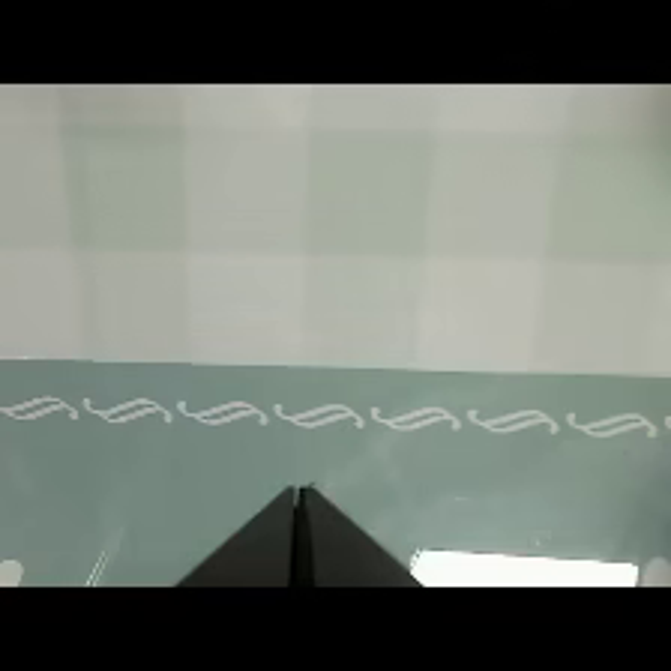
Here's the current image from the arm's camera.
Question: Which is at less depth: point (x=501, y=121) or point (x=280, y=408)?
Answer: point (x=501, y=121)

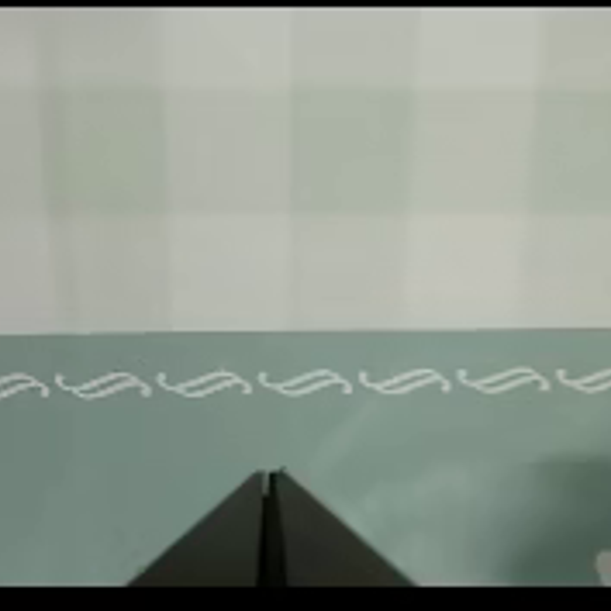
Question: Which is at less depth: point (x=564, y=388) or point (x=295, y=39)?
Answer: point (x=295, y=39)

